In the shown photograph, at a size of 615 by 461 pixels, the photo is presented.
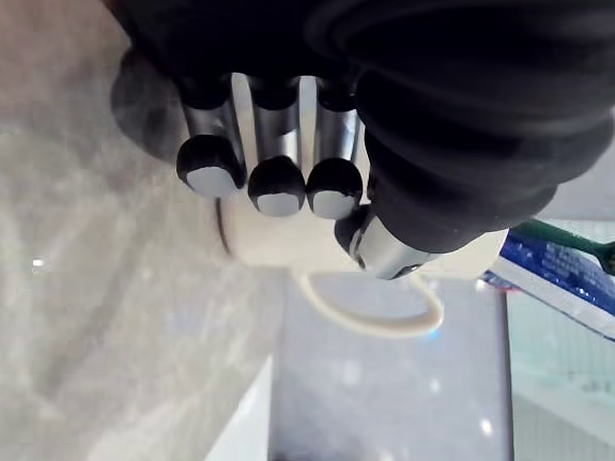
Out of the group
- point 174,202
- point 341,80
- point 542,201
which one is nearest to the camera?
point 542,201

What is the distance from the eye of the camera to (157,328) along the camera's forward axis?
107mm

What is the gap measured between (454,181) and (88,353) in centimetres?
8.9

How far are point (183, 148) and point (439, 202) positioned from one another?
7.6cm

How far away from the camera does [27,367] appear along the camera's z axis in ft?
0.200

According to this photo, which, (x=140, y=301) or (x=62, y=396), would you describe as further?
(x=140, y=301)

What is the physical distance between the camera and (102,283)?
0.259 ft

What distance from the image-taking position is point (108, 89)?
77 mm

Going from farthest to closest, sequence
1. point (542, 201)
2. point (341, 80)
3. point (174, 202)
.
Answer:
point (174, 202)
point (341, 80)
point (542, 201)

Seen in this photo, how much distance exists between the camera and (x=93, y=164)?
0.243ft

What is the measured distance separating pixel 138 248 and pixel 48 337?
32 mm

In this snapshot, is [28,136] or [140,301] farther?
[140,301]

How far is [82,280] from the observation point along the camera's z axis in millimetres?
73

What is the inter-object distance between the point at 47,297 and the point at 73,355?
16 millimetres

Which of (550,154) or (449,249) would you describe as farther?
(449,249)

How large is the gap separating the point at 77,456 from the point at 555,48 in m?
0.117

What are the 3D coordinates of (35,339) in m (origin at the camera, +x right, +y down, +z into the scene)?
(-0.052, 0.021, 0.063)

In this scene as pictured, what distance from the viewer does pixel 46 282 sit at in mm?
64

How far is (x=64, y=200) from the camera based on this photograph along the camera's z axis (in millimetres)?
67

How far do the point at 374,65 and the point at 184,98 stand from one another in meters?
0.065

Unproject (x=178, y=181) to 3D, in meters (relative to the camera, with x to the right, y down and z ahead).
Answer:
(-0.045, -0.017, 0.113)

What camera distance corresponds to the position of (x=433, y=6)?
0.045m

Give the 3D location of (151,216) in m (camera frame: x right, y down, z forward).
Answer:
(-0.047, -0.004, 0.098)
